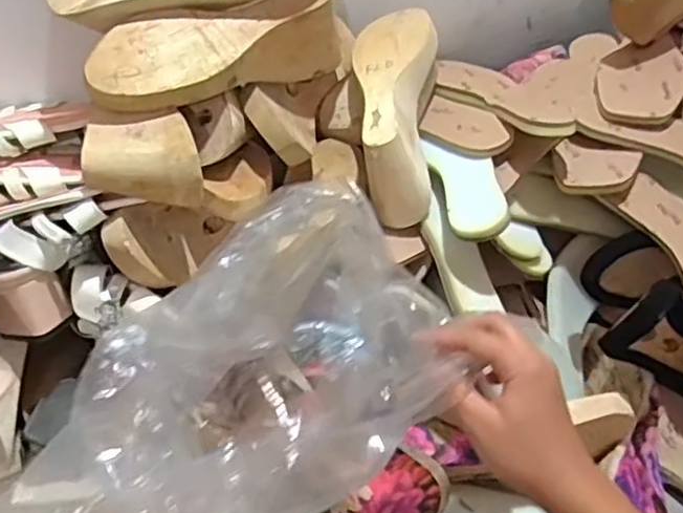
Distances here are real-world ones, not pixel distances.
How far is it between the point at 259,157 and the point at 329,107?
4.81 inches

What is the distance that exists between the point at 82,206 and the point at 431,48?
1.168 feet

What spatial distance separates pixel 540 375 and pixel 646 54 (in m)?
0.458

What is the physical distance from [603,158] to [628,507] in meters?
0.373

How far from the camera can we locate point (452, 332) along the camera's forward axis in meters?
0.432

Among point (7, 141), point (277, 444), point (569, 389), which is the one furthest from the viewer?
point (569, 389)

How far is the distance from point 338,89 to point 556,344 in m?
0.336

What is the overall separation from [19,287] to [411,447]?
34.9cm

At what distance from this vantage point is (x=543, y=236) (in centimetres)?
66.7

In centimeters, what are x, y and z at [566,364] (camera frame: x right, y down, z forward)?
(22.5, 10.8, 69.3)

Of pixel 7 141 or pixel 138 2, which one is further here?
pixel 7 141

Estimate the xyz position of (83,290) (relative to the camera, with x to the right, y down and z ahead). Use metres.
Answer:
(-0.215, 0.028, 0.585)

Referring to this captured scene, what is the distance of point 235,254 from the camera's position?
1.703ft

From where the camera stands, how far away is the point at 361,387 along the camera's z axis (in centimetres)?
53.9

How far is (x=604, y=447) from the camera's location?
1.936 feet

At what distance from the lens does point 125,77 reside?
0.540m

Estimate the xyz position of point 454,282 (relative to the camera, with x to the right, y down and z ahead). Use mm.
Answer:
(98, 23, 602)

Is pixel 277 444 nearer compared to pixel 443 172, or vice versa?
pixel 277 444

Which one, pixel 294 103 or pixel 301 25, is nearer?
pixel 301 25

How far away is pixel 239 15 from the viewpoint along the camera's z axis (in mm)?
573

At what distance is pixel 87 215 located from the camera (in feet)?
1.797

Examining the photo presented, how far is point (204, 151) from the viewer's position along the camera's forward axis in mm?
575

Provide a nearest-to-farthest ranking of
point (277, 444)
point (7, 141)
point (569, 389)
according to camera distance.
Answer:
point (277, 444)
point (7, 141)
point (569, 389)
